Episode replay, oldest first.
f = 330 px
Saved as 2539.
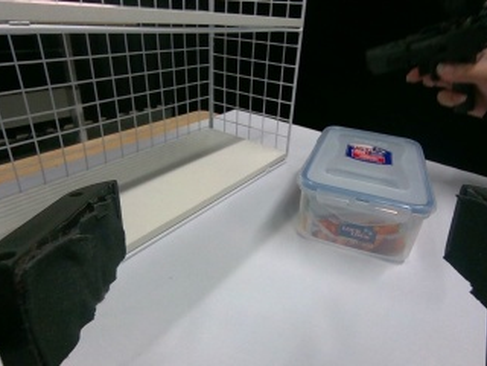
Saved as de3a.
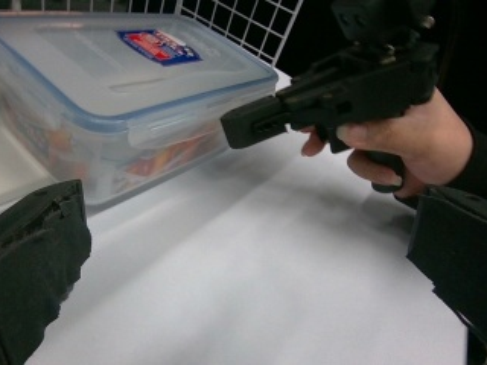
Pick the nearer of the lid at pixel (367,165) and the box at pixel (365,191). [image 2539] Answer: box
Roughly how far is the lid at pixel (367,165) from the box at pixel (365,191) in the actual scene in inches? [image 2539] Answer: 2.3
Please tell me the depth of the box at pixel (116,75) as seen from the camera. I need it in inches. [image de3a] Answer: 7.5
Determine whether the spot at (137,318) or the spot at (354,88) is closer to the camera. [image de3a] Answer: spot at (137,318)
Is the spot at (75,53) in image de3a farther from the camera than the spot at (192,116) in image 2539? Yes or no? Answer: No
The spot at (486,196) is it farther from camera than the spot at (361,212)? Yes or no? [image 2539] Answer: No
